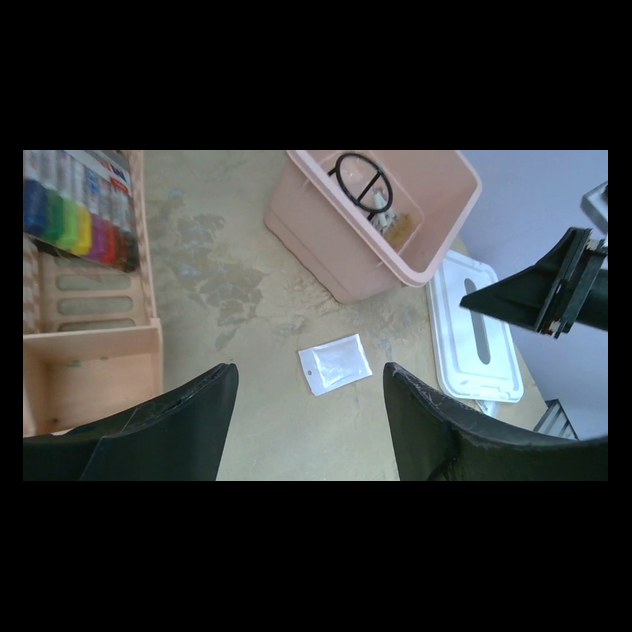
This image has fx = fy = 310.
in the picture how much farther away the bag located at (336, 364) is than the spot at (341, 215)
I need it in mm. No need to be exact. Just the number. 96
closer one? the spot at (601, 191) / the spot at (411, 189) spot at (601, 191)
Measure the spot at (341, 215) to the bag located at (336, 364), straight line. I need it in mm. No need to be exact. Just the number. 190
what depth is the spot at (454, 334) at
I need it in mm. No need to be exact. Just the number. 528
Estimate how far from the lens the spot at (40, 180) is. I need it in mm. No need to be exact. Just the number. 241
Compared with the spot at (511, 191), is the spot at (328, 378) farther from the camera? no
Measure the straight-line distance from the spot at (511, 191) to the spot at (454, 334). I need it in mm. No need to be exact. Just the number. 313
